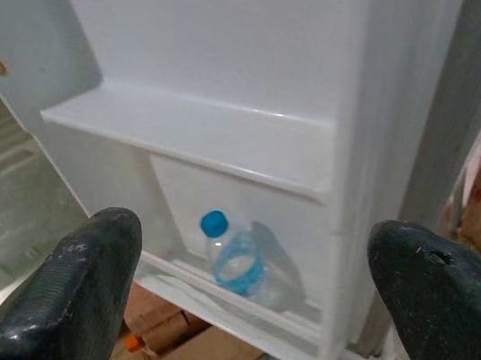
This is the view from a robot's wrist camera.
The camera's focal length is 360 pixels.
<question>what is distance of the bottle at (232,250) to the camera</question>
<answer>Roughly 0.403 m.</answer>
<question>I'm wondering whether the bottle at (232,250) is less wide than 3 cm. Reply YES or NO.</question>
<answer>NO.</answer>
